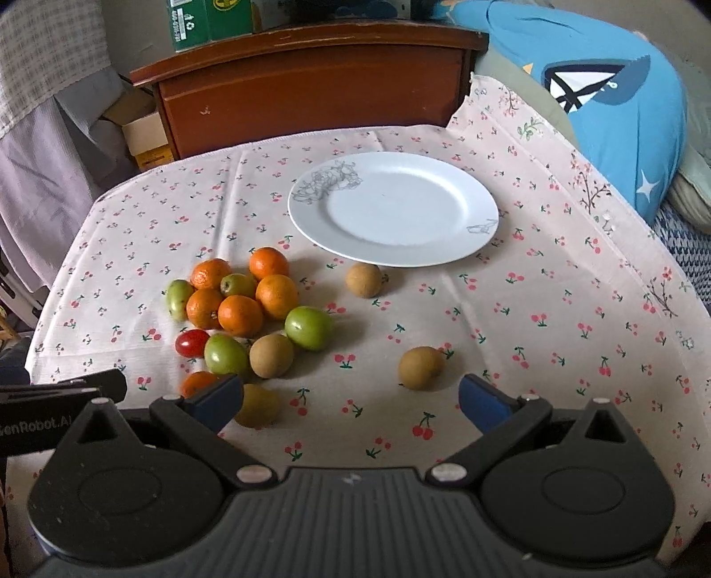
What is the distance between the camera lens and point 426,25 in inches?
12.34

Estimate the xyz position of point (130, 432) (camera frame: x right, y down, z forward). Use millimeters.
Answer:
(-52, 32, 61)

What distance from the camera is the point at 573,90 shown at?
21.7cm

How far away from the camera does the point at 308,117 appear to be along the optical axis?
1.379 ft

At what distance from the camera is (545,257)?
0.894 feet

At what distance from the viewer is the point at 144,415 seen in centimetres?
7.6

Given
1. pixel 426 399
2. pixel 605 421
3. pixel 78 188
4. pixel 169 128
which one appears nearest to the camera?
pixel 605 421

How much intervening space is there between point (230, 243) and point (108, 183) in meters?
0.456

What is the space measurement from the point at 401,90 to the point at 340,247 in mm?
304

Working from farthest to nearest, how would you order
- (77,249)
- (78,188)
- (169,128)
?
1. (78,188)
2. (169,128)
3. (77,249)

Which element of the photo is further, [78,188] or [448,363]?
[78,188]

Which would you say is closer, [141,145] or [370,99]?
[370,99]

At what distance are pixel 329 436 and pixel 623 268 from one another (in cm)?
28.2

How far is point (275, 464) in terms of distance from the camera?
0.174m

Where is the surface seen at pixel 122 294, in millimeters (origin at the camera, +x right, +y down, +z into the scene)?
(-223, -4, 268)

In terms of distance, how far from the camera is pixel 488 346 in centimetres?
21.9

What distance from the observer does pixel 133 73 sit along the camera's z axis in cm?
29.8

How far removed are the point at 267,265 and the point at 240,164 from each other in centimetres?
23.3

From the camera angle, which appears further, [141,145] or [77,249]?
[141,145]

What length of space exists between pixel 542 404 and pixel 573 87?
0.315 m

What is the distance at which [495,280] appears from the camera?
0.258 m

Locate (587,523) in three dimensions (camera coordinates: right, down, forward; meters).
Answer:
(0.039, 0.037, 0.034)

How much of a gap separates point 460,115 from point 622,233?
0.300 meters
